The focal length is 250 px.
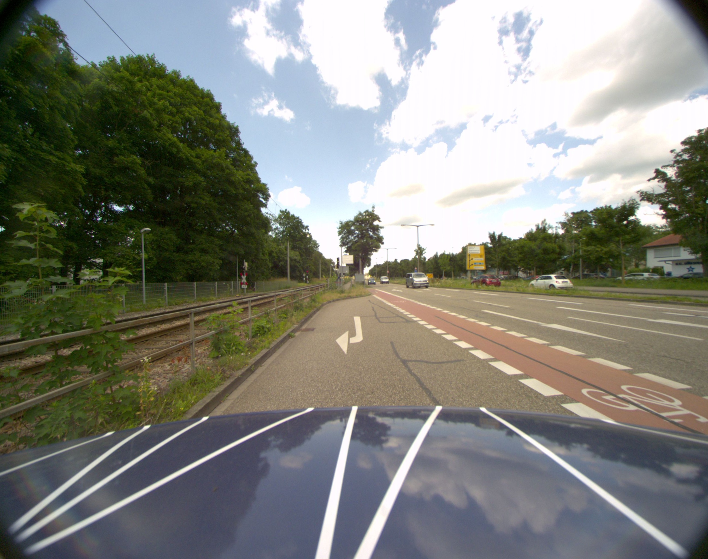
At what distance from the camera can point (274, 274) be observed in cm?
5514

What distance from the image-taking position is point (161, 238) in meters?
17.8

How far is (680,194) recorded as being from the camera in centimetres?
2414

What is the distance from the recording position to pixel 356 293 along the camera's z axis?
20307 mm

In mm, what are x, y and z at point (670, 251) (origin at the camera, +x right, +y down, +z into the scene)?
(54416, -5317, 42954)

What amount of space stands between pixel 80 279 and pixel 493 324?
50.9m

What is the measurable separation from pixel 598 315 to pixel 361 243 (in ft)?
104

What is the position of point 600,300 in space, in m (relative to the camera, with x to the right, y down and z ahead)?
(12.39, 0.92, 12.56)

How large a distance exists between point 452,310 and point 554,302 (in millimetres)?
6125

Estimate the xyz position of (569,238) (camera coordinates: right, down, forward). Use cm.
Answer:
(4402, -890, 5104)

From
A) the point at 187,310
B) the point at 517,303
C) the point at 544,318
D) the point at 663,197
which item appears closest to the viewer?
the point at 544,318

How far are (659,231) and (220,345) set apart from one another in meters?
101

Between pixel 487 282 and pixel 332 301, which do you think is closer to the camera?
pixel 332 301

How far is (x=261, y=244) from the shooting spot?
33.9m

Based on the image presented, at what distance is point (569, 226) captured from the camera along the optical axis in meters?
58.8

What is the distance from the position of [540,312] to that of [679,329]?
12.0ft

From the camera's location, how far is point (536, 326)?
7.45m

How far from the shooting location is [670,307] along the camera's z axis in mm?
9861

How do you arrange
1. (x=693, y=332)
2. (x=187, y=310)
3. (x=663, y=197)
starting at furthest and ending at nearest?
(x=663, y=197) → (x=187, y=310) → (x=693, y=332)

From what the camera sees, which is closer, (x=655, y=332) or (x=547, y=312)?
(x=655, y=332)

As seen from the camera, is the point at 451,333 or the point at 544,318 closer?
the point at 451,333

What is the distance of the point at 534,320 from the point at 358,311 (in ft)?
23.4

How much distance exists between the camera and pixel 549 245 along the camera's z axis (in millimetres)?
31968
